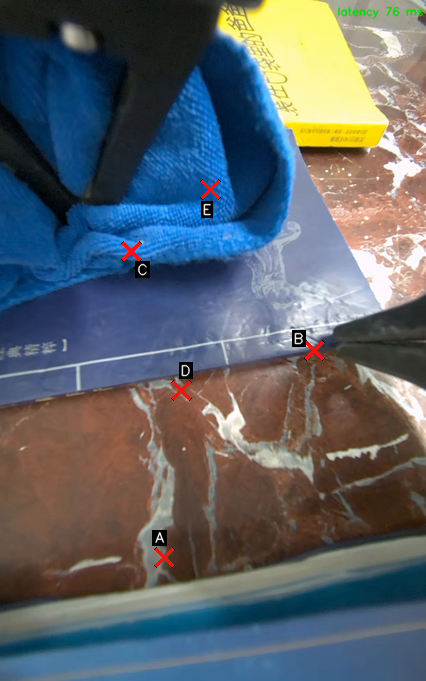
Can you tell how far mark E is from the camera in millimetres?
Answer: 89
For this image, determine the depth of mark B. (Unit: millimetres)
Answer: 100
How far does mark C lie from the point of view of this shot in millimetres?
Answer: 92
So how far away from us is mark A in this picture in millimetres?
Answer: 73
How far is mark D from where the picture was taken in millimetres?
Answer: 92
